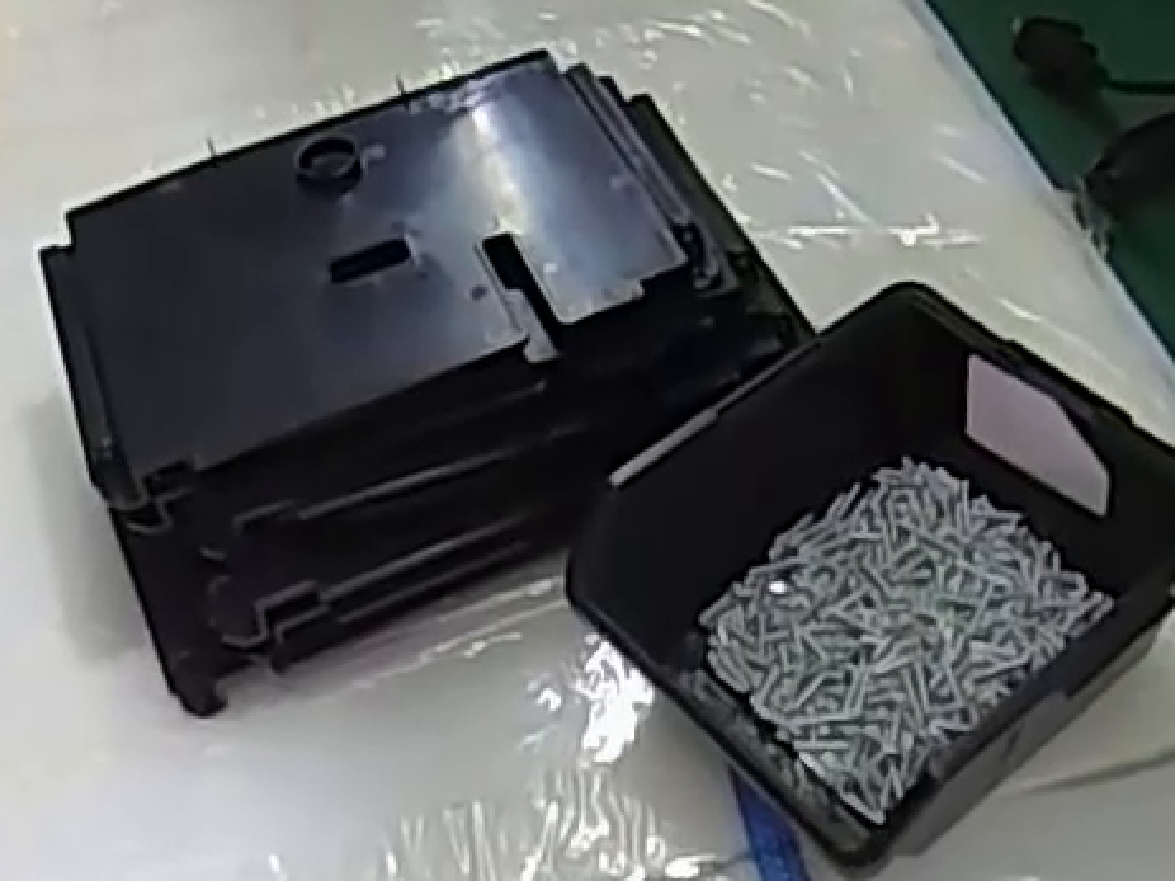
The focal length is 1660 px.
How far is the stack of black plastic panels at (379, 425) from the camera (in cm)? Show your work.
Edge pixels: (94, 488), (711, 189)
Actual span ≈ 21.1 cm
Apparent span = √((711 - 94)² + (488 - 189)²) = 686 px
Distance from the camera = focal length · actual span / apparent span = 1660 · 21.1 / 686 = 51.1 cm
